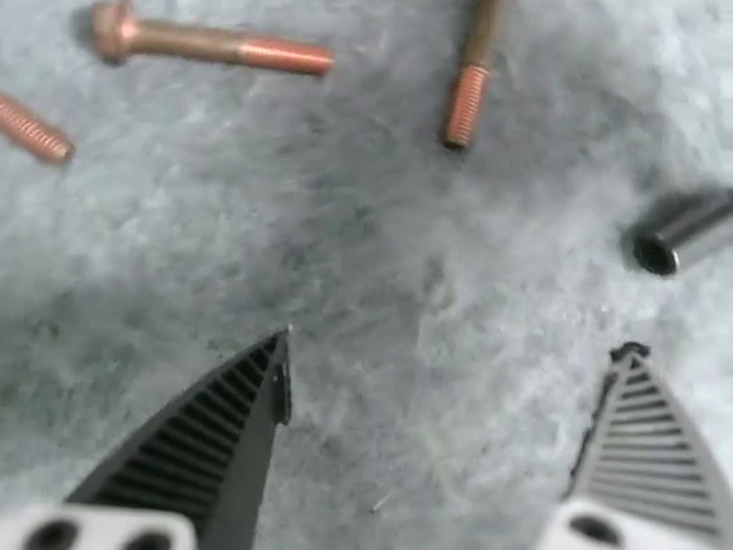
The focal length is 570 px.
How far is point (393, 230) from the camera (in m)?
0.191
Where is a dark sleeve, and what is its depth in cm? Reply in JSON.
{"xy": [682, 231], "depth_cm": 19.3}
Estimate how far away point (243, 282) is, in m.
0.181
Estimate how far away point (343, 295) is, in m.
0.185
